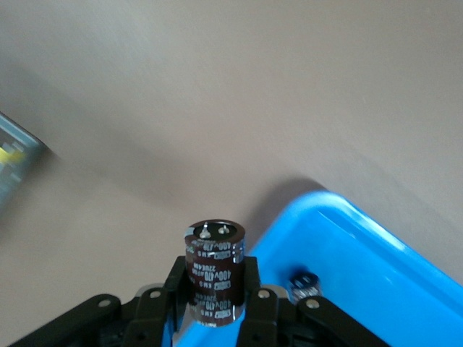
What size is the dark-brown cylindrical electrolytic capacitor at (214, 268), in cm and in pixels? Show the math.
True size ≈ 5.1 cm
Edges: (214, 220), (214, 326)
Apparent size = 326 - 220 = 106 px
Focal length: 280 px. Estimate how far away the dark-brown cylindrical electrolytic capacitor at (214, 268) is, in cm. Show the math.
Depth = focal length · true size / apparent size = 280 · 5.1 / 106 = 13.5 cm
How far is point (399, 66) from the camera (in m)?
0.243
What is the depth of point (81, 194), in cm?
26.3
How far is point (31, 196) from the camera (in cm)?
26.3
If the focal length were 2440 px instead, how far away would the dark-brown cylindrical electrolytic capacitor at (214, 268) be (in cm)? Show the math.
Depth = focal length · true size / apparent size = 2440 · 5.1 / 106 = 117.4 cm
